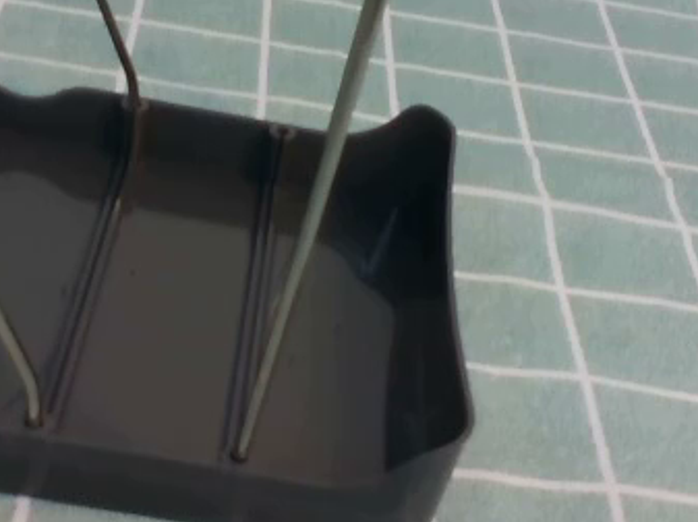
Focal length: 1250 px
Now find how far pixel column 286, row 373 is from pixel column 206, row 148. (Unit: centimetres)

9.1 centimetres.

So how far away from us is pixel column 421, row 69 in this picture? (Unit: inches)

20.1 inches.

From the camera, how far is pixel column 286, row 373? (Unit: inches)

14.2 inches.

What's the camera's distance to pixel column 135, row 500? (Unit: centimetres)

30.3 centimetres.

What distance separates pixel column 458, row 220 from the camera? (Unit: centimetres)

43.7 centimetres.

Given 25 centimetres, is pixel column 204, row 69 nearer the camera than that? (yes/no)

No.

